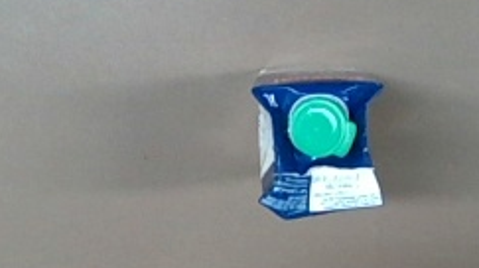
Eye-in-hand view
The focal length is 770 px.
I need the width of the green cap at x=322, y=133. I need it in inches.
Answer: 1.4 inches.
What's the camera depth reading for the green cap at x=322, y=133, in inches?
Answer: 15.8 inches.
